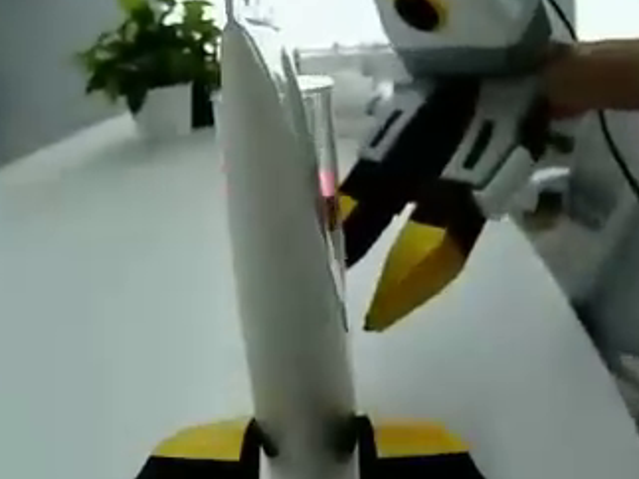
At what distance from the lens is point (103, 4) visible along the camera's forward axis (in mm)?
1974

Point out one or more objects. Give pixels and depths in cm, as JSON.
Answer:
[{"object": "white tube", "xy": [277, 268], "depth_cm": 8.7}]

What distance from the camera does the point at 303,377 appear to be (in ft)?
0.31

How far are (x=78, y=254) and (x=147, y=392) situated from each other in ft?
0.82

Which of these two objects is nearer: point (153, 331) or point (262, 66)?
point (262, 66)

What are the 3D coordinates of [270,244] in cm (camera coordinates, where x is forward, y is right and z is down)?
(8.6, -1.0, 0.1)

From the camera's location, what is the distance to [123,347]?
0.27m

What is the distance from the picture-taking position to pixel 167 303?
12.31 inches

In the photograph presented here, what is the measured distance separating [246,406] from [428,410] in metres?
0.10

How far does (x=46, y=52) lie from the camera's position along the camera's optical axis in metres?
2.03

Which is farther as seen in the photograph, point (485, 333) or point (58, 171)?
point (58, 171)

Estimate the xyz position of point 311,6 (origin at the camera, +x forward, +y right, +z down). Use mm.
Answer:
(2062, -29, -1285)

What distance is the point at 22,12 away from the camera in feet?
6.21

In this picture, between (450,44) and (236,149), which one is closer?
(236,149)

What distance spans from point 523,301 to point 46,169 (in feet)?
3.21

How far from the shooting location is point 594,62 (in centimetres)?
18.7

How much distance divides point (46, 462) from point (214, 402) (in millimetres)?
108

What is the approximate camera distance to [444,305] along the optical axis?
0.956ft
